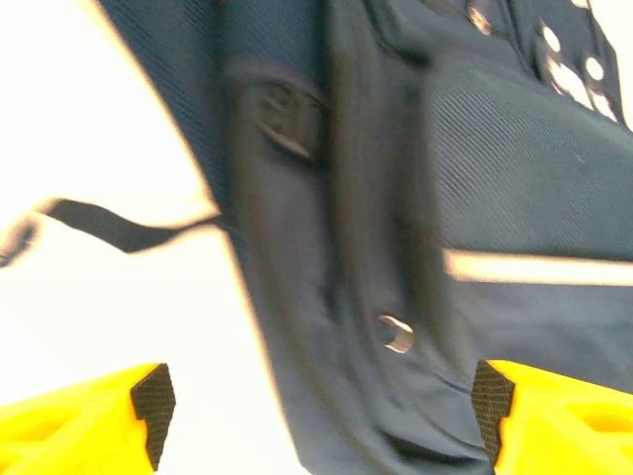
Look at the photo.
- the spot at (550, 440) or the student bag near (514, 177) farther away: The student bag near (514, 177)
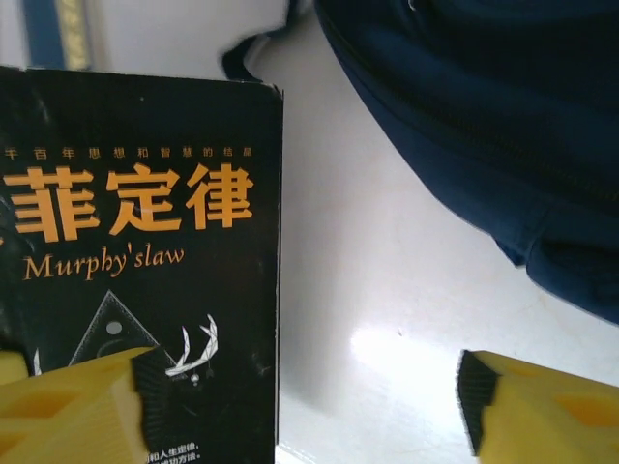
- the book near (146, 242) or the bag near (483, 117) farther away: The book
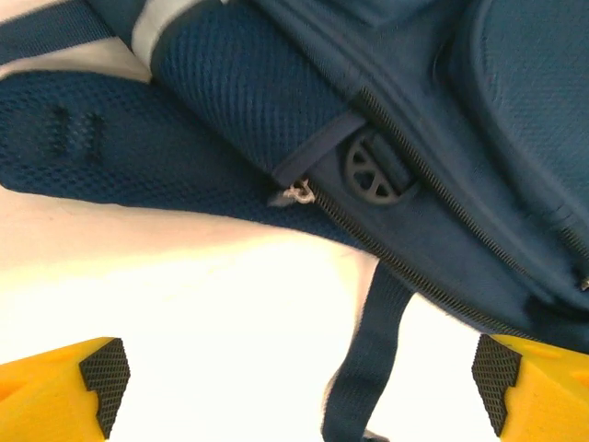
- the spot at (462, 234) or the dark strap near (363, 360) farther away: The dark strap near (363, 360)
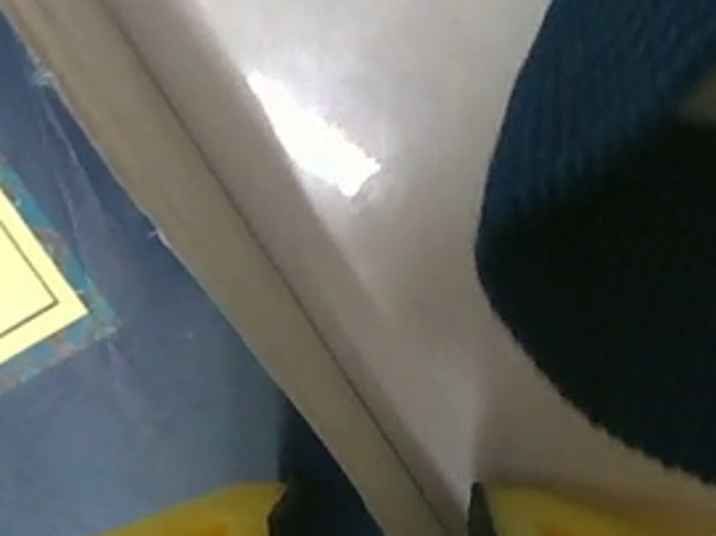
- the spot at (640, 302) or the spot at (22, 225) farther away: The spot at (22, 225)
